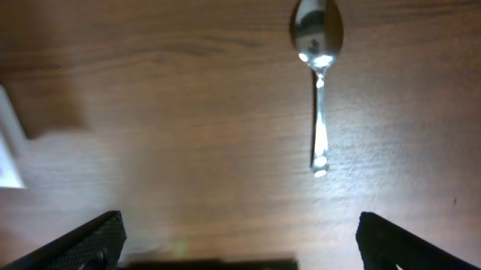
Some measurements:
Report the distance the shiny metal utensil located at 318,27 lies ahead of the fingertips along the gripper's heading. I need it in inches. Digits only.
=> 6.4
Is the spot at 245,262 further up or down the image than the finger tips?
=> down
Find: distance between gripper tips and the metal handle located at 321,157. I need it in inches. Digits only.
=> 8.1
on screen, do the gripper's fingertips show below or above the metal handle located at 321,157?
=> below
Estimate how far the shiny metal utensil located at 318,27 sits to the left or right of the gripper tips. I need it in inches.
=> right by 2.7
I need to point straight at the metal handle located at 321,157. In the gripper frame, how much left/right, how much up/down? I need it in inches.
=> right by 3.7, down by 2.7
